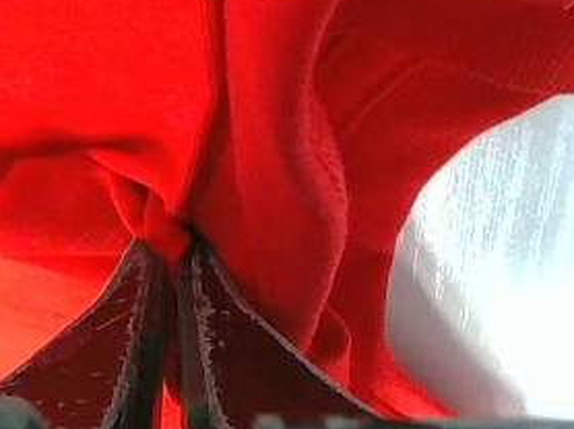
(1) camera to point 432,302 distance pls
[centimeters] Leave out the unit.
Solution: 15.4
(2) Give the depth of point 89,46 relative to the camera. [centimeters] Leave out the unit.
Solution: 12.4
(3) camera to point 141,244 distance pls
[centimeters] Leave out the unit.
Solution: 13.2
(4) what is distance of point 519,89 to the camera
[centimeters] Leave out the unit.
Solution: 10.8
